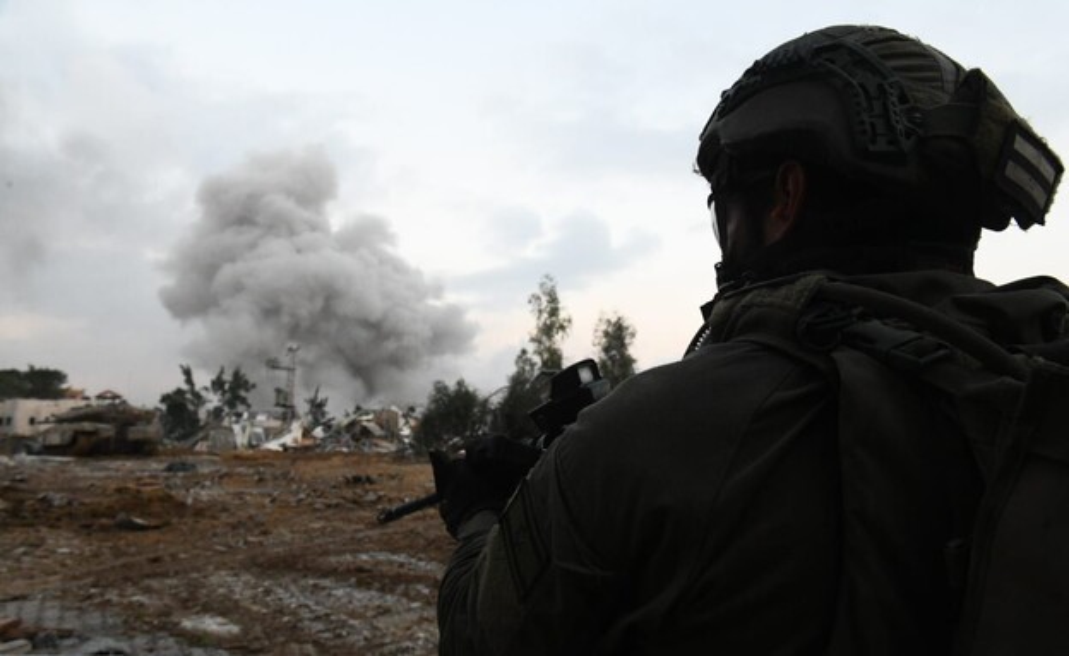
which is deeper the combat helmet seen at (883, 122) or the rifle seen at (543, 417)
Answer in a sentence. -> Depth comparison of the combat helmet seen at (883, 122) and the rifle seen at (543, 417): the farther is the rifle.
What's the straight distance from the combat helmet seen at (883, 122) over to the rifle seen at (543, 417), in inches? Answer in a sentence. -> The actual distance between the combat helmet seen at (883, 122) and the rifle seen at (543, 417) is close to 18.9 inches.
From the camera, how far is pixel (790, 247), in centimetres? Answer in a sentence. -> The z-distance from the camera to pixel (790, 247) is 120.4 centimetres.
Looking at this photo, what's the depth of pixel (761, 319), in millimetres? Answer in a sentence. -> The distance from the camera to pixel (761, 319) is 1097 millimetres.
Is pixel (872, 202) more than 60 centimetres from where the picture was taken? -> yes
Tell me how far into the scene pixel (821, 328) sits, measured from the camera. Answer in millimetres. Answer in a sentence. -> From the viewpoint of this photo, pixel (821, 328) is 1055 millimetres away.
